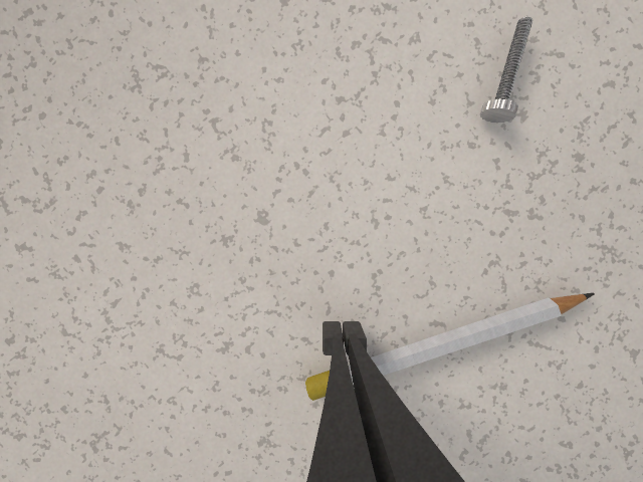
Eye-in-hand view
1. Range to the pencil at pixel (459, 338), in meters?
0.130m
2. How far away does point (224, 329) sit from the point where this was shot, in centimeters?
14.1cm
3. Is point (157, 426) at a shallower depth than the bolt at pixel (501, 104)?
no
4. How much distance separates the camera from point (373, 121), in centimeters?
13.5cm
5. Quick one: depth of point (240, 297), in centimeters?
14.0cm
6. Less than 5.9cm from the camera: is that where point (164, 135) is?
no
